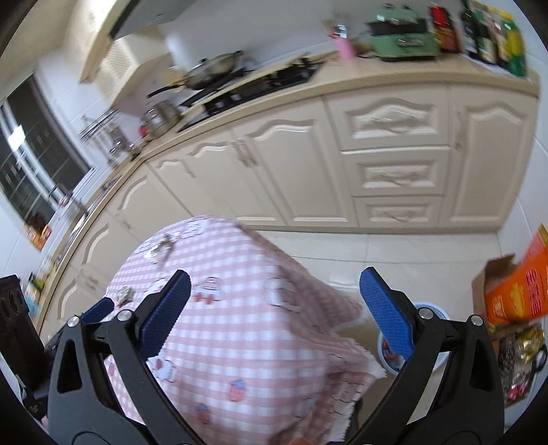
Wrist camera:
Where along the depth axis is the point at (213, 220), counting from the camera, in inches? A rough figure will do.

Depth: 17 in.

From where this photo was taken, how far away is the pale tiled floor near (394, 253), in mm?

Roughly 903 mm.

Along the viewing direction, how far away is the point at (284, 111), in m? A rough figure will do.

0.66 m from the camera.

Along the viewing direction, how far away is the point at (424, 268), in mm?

775 mm, roughly.

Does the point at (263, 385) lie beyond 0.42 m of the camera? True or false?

False.

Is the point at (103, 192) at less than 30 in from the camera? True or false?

False.

